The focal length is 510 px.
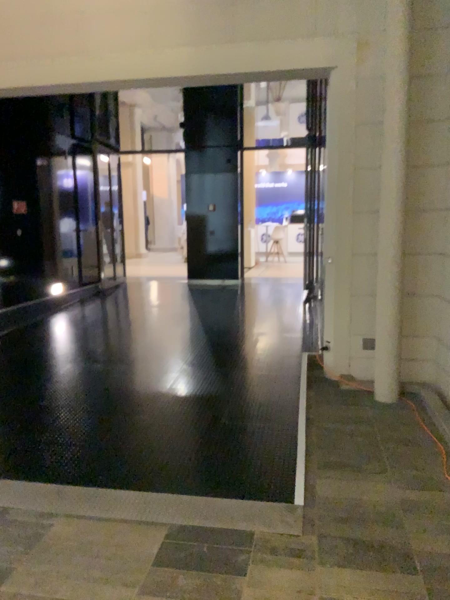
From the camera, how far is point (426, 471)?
3.20 metres

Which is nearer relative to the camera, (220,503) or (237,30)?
(220,503)

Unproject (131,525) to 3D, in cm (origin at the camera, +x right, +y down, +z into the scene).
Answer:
(-48, 121, 263)

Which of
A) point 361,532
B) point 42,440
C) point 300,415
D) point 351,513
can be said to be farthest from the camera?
point 300,415

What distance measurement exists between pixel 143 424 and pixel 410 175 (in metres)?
3.26

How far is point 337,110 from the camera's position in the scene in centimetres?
470

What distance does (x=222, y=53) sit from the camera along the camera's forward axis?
15.7 feet

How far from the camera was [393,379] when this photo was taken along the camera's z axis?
4.45 meters

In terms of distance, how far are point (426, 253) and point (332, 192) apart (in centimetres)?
104

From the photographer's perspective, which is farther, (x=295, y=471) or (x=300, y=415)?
(x=300, y=415)

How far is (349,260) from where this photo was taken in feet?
15.8

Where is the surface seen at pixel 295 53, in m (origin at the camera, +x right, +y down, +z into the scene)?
(0.66, -2.21, 4.67)

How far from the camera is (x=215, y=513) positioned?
271cm

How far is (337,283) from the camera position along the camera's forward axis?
4918 millimetres

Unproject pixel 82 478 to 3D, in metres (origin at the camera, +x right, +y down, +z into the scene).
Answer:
(-0.88, 1.14, 3.13)

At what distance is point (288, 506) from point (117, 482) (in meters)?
1.04

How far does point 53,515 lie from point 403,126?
415 centimetres

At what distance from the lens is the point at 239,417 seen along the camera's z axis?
3.89 metres

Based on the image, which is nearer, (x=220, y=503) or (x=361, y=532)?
(x=361, y=532)

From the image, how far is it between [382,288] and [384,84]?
1.67 metres

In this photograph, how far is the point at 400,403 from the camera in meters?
4.40

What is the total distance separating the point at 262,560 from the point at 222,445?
3.65ft

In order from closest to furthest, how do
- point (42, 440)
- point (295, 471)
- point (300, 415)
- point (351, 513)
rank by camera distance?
point (351, 513) → point (295, 471) → point (42, 440) → point (300, 415)
